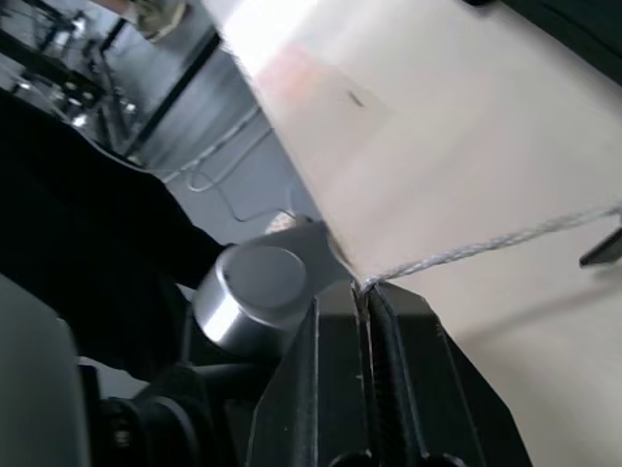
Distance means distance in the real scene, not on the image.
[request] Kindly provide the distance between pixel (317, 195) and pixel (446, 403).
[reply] About 9.7 centimetres.
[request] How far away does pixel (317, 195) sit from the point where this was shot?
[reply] Estimated at 15.4 centimetres.
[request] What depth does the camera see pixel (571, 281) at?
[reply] Maybe 9.6 centimetres.
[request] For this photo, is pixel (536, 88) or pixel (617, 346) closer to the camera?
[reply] Pixel (617, 346) sits closer.
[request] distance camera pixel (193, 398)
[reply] It's 24.6 centimetres away.
